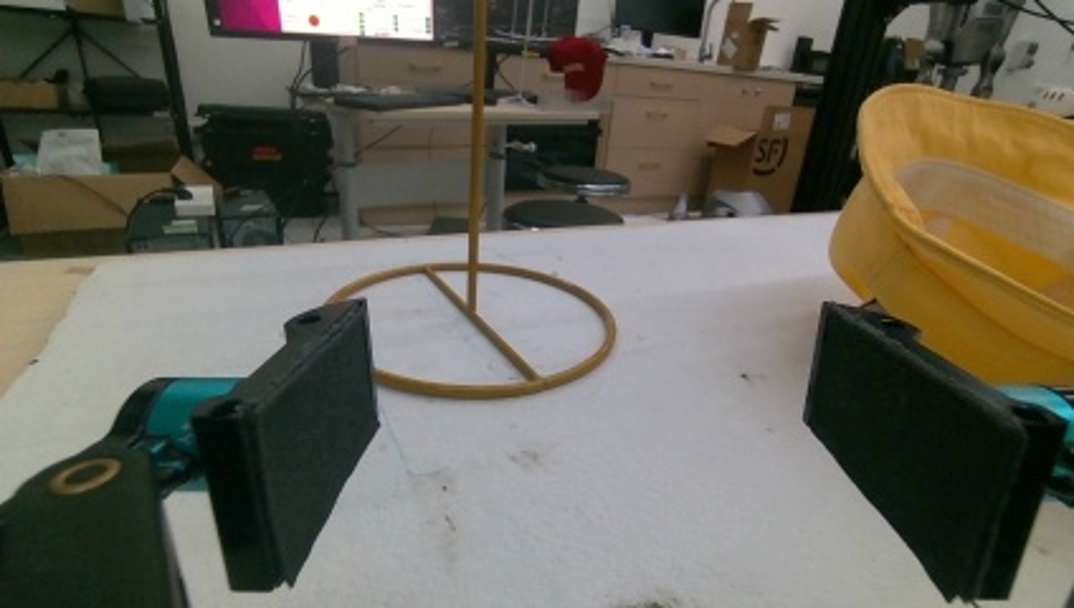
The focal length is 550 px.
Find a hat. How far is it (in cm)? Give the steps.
Location: (576, 54)
Edge pixels: (555, 41), (598, 84)
Apparent size = sqrt((598 - 555)^2 + (84 - 41)^2) = 61 px
Real size: about 19.3 cm
Depth = focal length * real size / apparent size = 550 * 19.3 / 61 = 174.0 cm
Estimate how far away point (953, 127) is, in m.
0.32
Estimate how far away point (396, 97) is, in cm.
148.1
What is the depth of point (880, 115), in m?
0.28
